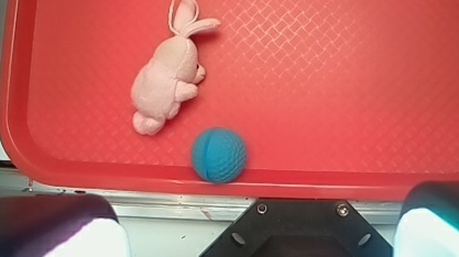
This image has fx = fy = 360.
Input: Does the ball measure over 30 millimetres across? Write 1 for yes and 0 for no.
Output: 1
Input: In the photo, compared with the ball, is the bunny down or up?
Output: up
